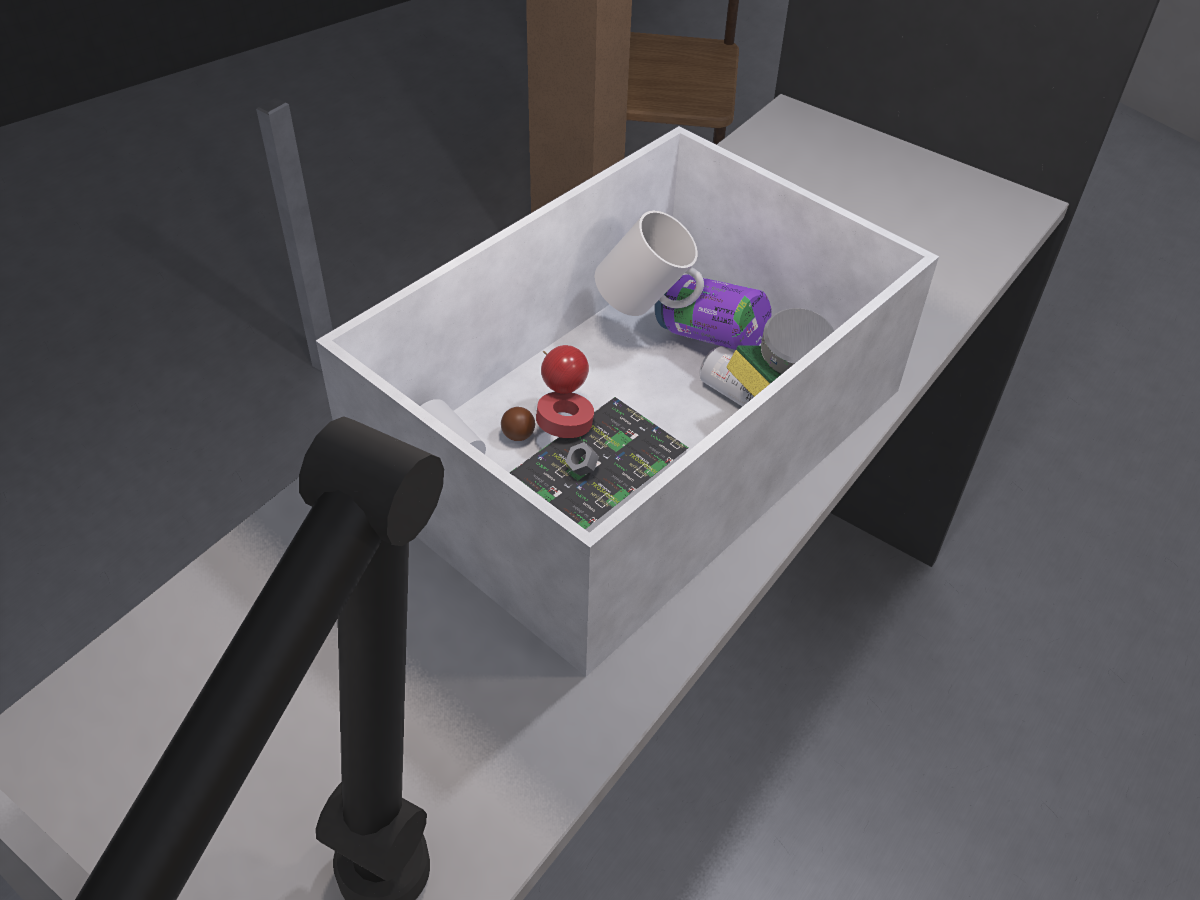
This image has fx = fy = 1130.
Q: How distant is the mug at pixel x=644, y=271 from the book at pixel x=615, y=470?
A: 0.25 meters
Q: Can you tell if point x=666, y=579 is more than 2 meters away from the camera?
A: no
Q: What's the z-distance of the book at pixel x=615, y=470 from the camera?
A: 1.35 meters
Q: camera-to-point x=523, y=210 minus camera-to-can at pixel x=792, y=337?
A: 2.01 meters
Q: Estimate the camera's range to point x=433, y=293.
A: 1.29 meters
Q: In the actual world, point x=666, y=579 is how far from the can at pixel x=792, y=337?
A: 0.33 meters
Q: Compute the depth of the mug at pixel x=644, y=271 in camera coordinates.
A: 1.40 meters
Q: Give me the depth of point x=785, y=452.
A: 1.29 meters
